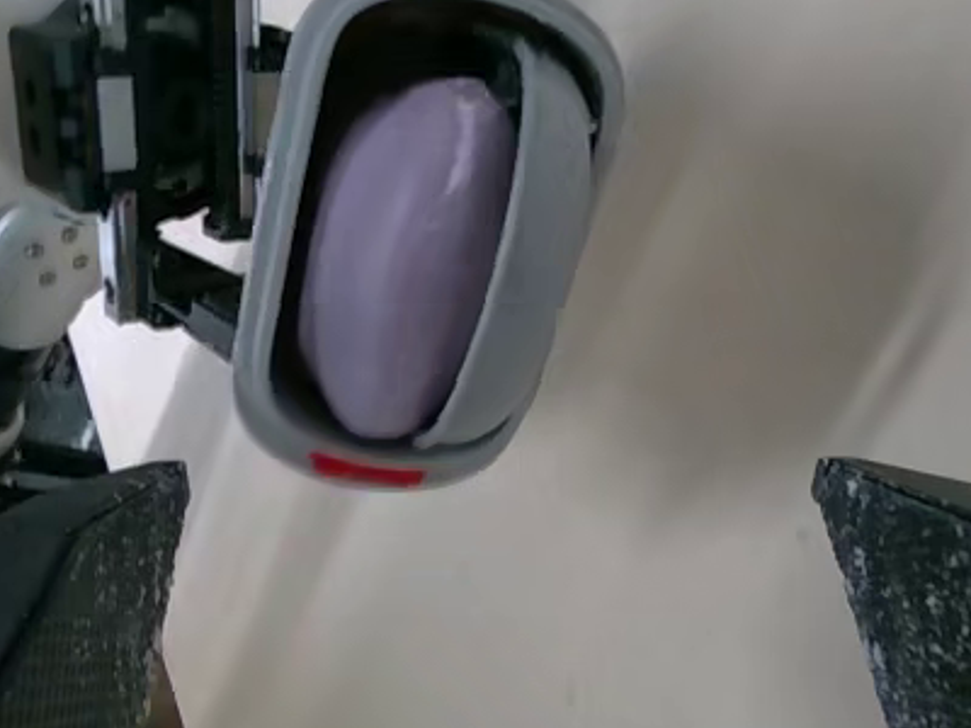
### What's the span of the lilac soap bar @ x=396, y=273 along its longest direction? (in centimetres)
approximately 4.7 centimetres

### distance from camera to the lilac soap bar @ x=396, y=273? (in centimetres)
approximately 11.8 centimetres

